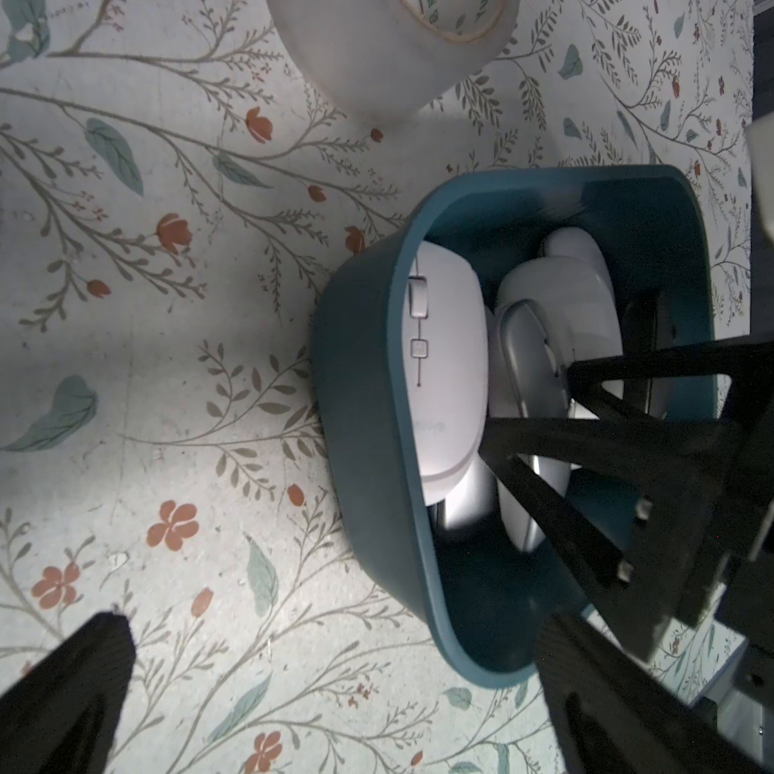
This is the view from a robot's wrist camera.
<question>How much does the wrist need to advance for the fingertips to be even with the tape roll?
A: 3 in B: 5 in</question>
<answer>B</answer>
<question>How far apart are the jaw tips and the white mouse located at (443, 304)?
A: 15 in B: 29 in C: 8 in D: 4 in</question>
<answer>D</answer>
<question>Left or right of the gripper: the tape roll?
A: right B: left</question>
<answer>A</answer>
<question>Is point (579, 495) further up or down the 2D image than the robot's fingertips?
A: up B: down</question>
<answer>A</answer>
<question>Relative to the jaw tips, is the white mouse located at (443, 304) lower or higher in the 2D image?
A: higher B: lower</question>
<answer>A</answer>
